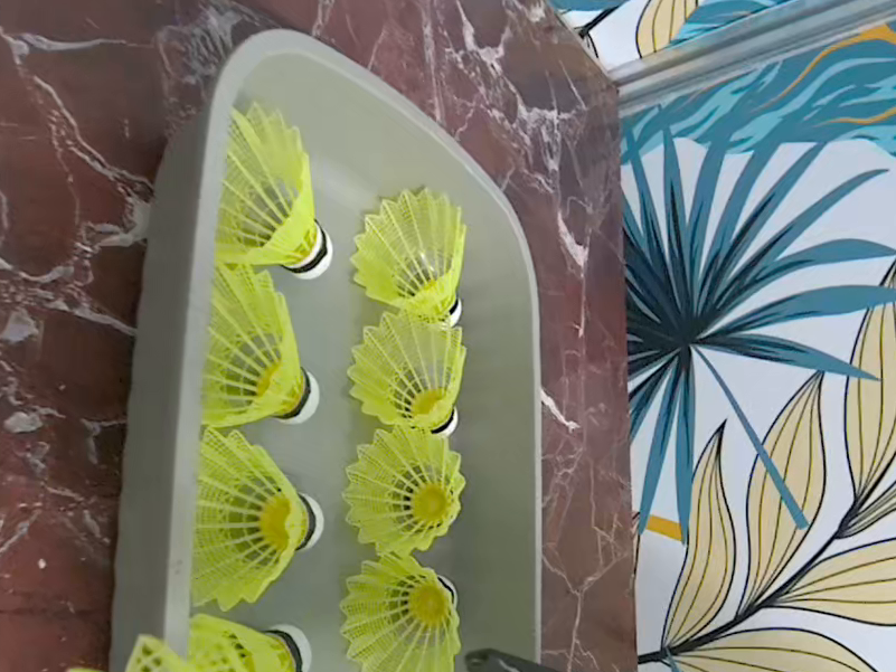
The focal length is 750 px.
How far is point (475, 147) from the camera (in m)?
0.54
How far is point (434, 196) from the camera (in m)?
0.41
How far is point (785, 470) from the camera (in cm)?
70.5
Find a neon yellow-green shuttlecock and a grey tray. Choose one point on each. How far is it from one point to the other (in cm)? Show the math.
Neon yellow-green shuttlecock: pixel (397, 602), depth ≈ 39.0 cm
Grey tray: pixel (375, 144), depth ≈ 37.6 cm
Offset in the image plane ≈ 21.8 cm
Depth offset = 39.0 - 37.6 = 1.4 cm
Straight-line distance = √(offset in the image plane² + depth offset²) = √(21.8² + 1.4²) = 21.8 cm
